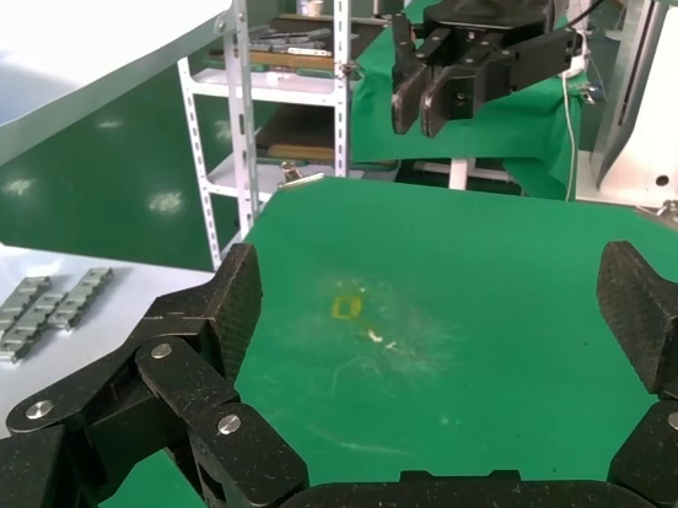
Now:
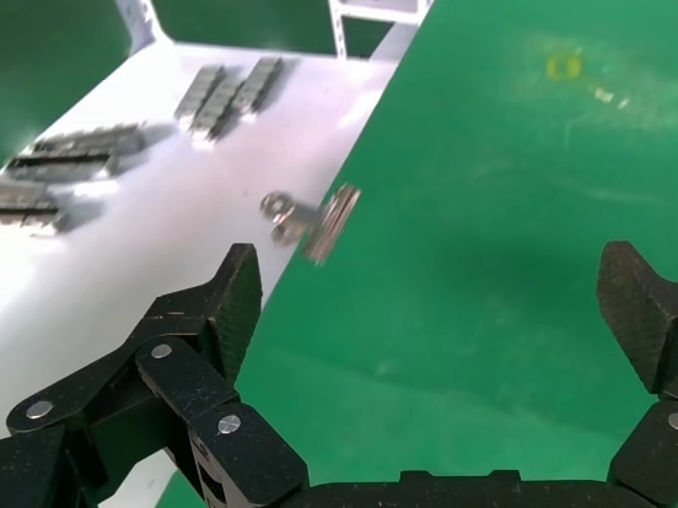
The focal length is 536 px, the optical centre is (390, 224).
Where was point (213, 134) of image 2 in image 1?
[19, 355]
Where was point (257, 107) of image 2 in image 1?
[75, 323]
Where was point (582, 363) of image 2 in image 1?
out of view
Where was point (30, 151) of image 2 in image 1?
out of view
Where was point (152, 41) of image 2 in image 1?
out of view
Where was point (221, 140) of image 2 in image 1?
[28, 361]
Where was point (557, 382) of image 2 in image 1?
out of view
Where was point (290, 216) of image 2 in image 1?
hidden
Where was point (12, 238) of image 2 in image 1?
out of view
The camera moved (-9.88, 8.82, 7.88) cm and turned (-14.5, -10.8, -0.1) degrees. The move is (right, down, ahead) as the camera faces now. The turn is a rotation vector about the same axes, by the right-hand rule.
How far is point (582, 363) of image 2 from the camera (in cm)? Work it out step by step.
Match in image 1: out of view, so can't triangulate
Depth by eye ≈ 29.4 cm
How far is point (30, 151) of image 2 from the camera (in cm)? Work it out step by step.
Match in image 1: out of view, so can't triangulate
Depth by eye ≈ 59.9 cm
